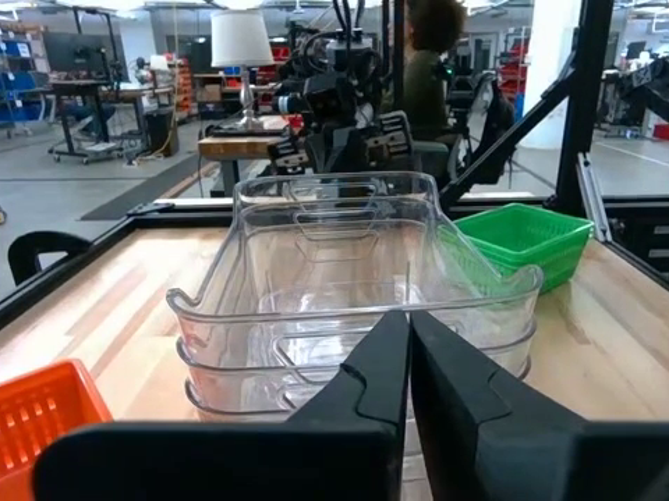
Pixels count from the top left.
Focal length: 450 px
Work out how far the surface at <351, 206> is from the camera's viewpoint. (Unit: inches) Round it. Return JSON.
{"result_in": 15}

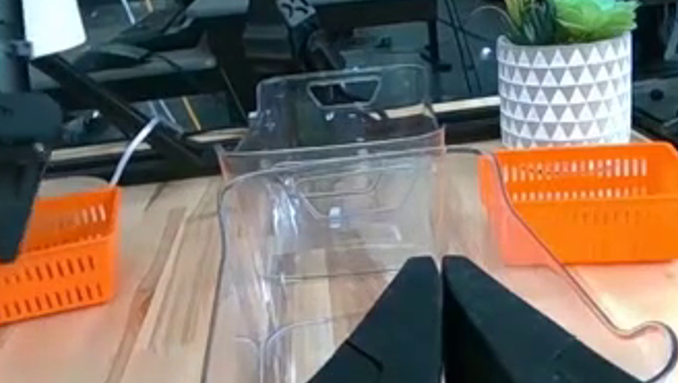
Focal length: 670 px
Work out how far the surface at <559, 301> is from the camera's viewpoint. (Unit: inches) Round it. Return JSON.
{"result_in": 18}

